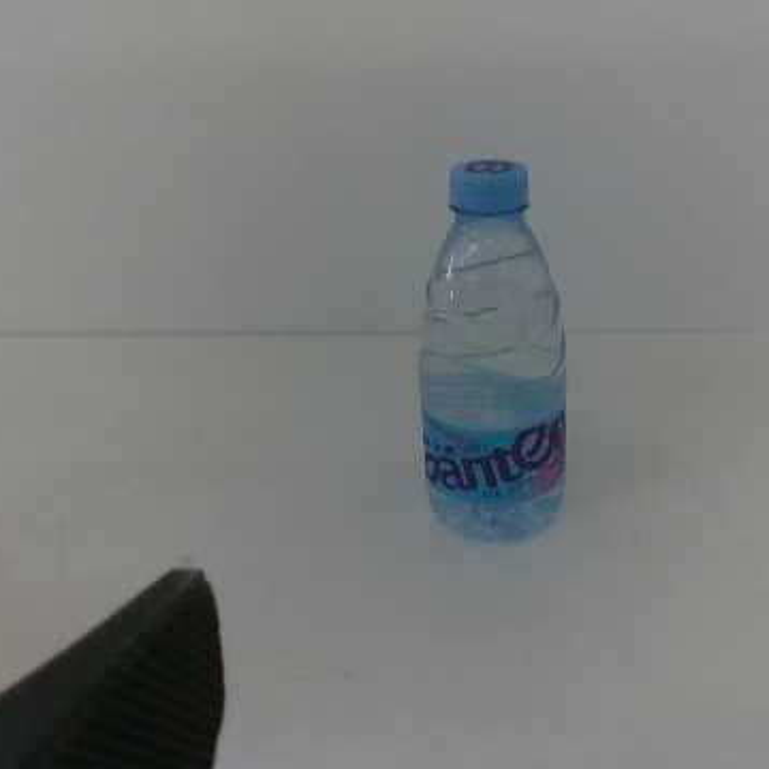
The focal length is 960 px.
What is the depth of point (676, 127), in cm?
58.4
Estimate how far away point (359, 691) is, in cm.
36.0
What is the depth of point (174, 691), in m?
0.102
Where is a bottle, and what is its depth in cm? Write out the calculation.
Location: (494, 372)
Edge pixels: (492, 161), (492, 539)
Span in pixels = 539 - 161 = 378 px
Real span ≈ 16.6 cm
Depth = focal length · real span / span in pixels = 960 · 16.6 / 378 = 42.2 cm
